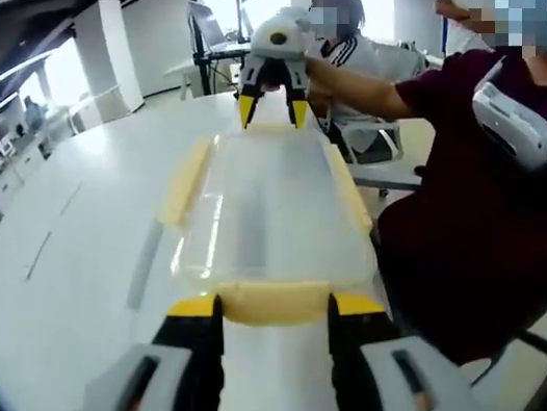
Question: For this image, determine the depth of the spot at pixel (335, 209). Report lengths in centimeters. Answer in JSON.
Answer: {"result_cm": 16.8}

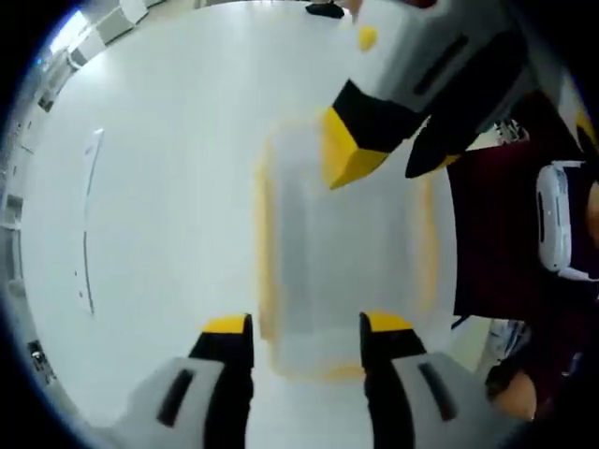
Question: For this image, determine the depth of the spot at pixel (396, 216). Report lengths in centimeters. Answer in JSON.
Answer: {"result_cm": 22.0}

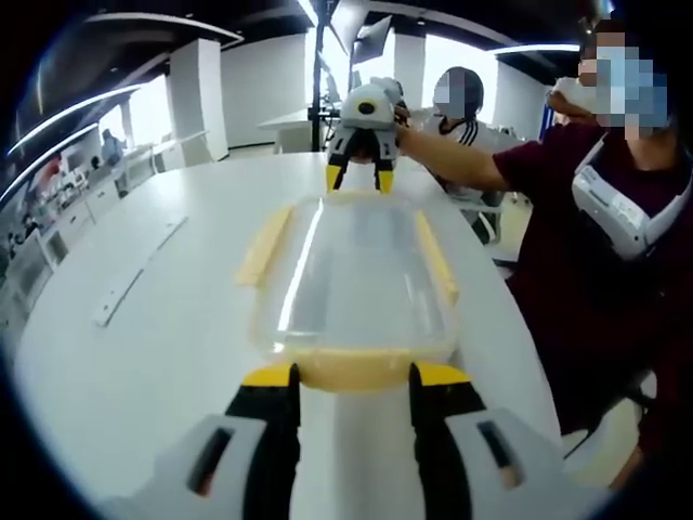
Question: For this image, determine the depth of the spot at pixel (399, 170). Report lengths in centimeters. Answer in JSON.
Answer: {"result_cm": 58.1}

